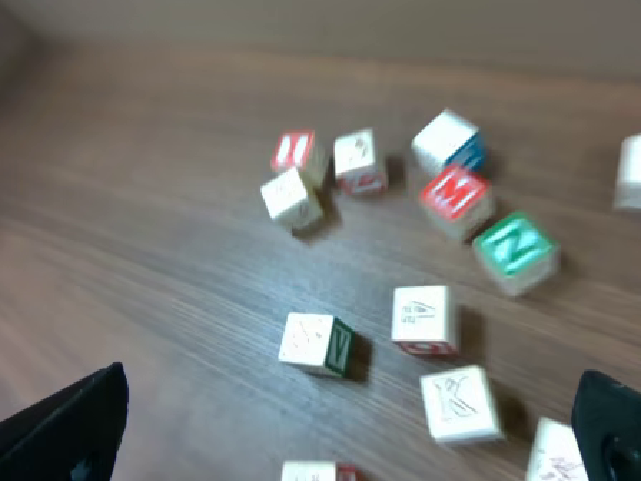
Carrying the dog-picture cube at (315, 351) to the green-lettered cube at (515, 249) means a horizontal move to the right in the frame.
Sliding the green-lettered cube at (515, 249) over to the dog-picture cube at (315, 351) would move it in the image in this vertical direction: down.
